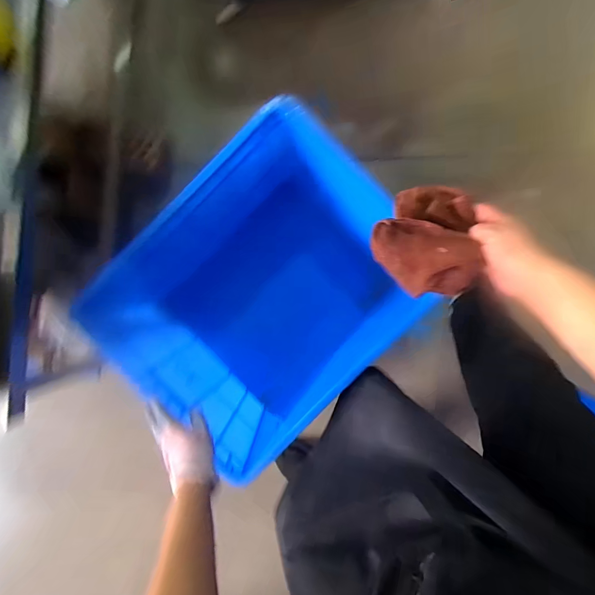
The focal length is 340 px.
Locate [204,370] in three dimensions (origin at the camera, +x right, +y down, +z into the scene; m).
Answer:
(-0.259, 0.202, 0.937)

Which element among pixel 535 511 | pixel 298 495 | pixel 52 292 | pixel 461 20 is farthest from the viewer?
pixel 461 20

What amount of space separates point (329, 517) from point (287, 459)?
0.498m

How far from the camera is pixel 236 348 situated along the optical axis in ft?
3.517

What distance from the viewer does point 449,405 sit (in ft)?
3.297

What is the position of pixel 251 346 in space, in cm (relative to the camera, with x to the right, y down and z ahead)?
(-15.2, 16.0, 110.6)

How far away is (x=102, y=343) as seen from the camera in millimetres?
670

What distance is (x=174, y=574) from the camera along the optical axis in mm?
340

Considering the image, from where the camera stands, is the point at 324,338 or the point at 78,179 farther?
the point at 324,338

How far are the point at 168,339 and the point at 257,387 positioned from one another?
1.022 ft

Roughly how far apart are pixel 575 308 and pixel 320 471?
1.689ft

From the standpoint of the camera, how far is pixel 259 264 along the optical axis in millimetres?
1092

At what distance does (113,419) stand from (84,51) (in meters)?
0.996

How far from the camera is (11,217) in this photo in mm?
602

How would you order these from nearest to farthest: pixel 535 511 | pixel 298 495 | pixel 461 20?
1. pixel 535 511
2. pixel 298 495
3. pixel 461 20

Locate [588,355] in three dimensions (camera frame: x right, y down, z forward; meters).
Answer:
(0.270, 0.053, 0.312)

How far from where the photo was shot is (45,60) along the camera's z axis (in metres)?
0.769

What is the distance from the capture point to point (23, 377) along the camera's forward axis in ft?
2.156

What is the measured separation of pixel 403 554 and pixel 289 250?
0.832 metres

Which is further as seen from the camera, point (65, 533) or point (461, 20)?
point (461, 20)

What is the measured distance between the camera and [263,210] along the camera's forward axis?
954mm

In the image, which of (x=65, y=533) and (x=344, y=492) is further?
(x=65, y=533)

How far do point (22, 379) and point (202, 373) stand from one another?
0.381 meters
